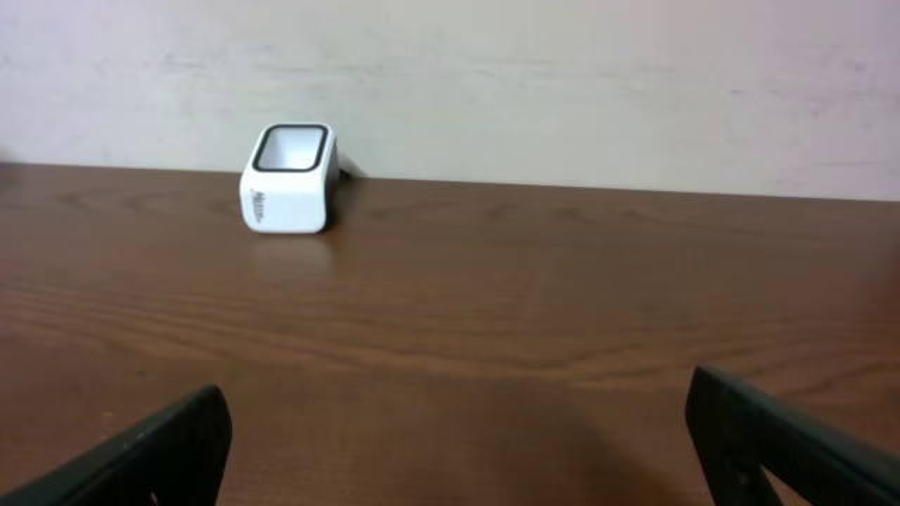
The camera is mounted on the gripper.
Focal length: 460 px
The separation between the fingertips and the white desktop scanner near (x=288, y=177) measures 41.8 cm.
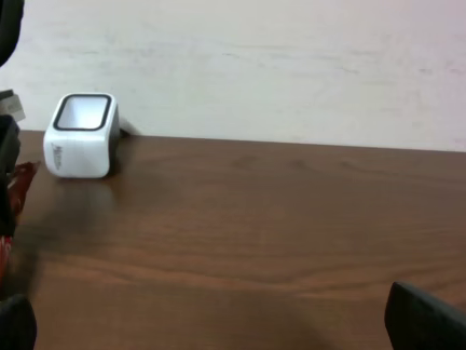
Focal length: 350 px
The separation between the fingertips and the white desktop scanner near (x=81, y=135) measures 41.6 cm.
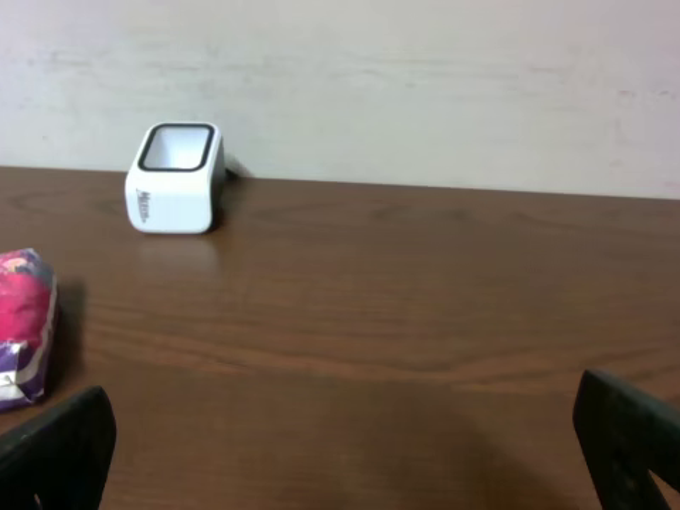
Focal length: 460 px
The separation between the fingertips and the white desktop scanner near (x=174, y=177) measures 41.6 cm.
